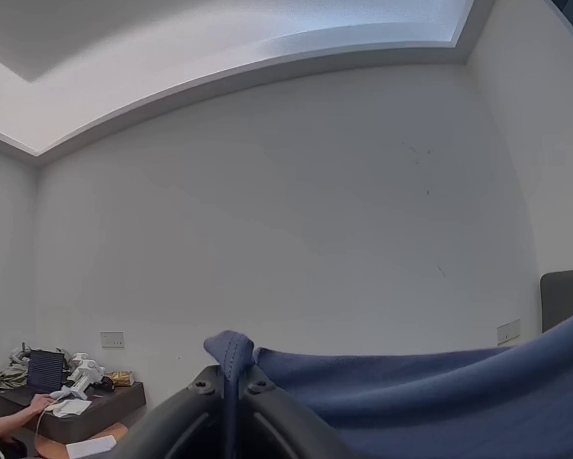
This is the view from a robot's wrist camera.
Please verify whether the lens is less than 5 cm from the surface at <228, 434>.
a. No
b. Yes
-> a
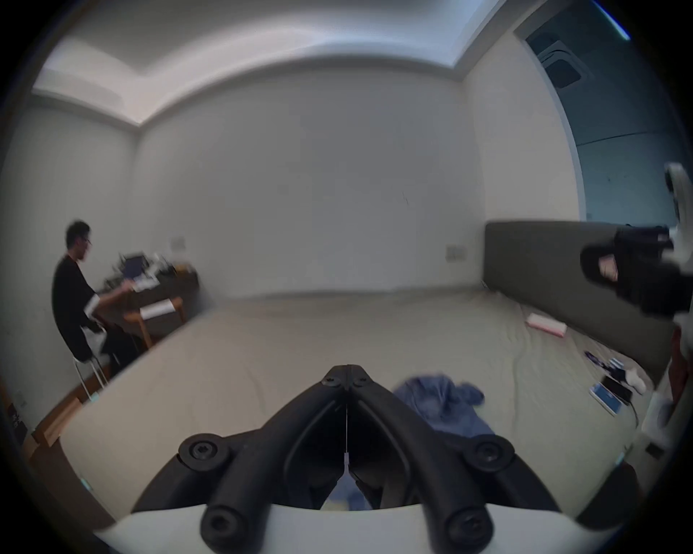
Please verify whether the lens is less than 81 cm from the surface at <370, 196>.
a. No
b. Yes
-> a
